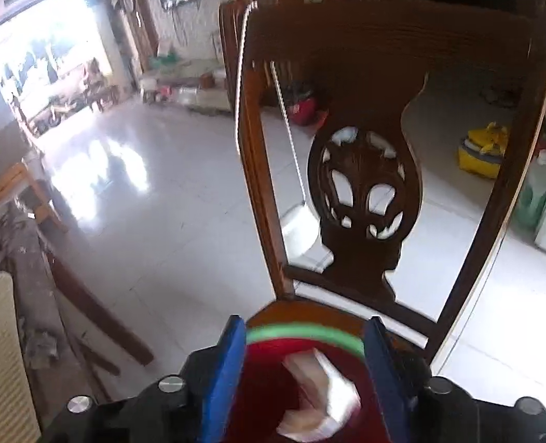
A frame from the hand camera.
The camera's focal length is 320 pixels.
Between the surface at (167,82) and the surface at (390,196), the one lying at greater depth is the surface at (167,82).
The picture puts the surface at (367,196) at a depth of 42.2 cm.
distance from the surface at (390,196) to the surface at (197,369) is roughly 40.1 cm
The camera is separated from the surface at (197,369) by 8.3 cm.
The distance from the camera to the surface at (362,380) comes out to 27.7 cm.
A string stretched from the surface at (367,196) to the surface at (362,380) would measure 24.4 cm.
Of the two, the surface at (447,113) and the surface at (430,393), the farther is the surface at (447,113).
